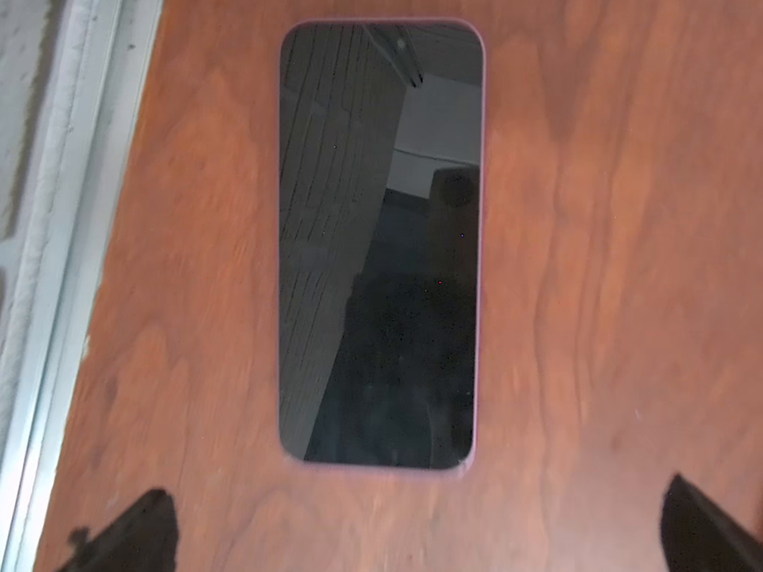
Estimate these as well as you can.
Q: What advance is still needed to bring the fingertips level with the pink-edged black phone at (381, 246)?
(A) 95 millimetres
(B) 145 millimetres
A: (A) 95 millimetres
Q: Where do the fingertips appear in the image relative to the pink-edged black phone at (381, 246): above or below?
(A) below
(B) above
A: (A) below
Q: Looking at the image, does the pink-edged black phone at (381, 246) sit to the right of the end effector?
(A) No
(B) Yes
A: (A) No
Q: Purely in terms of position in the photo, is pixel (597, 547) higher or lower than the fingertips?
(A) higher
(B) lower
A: (B) lower
